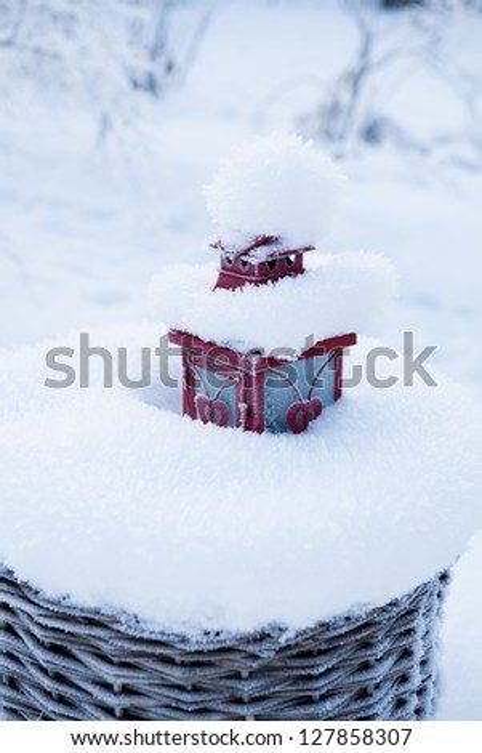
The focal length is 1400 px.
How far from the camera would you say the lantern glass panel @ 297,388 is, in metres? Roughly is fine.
0.97
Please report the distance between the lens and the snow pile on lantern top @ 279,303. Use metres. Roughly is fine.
0.94
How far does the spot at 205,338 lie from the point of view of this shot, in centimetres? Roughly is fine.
95
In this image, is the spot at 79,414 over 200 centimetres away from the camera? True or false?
false
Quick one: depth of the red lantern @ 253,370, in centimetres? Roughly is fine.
94
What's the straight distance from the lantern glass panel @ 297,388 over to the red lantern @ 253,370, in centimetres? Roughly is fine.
5
